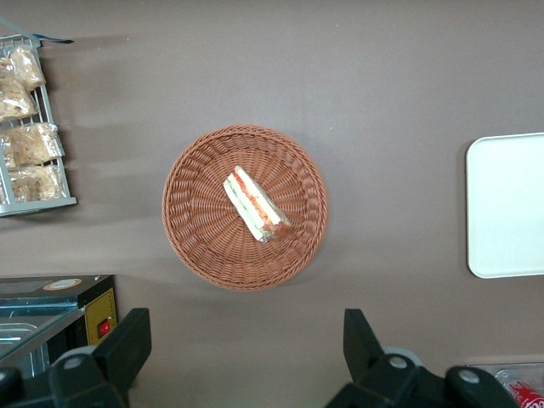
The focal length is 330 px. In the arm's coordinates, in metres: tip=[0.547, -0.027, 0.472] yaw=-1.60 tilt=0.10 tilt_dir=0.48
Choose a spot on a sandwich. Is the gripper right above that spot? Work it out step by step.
Sandwich: pixel (267, 223)
Where the gripper would land: (276, 223)
Error right in the image ≈ -0.014 m
Error up in the image ≈ 0.001 m
Image right, in the arm's axes = (cos(yaw), sin(yaw)) = (cos(-1.60), sin(-1.60)) = (-0.029, -1.000)
Image up, in the arm's axes = (-sin(yaw), cos(yaw)) = (1.000, -0.029)
Move = error right × image right + error up × image up = -0.014 × (-0.029, -1.000) + 0.001 × (1.000, -0.029) = (0.001, 0.014) m
Target = tip + move = (0.547, -0.027) + (0.001, 0.014) = (0.548, -0.013) m
Distance to move = √(0.001² + 0.014²) = 0.014 m
Lined up (within 0.02 m)? 0.014 < 0.02, so yes
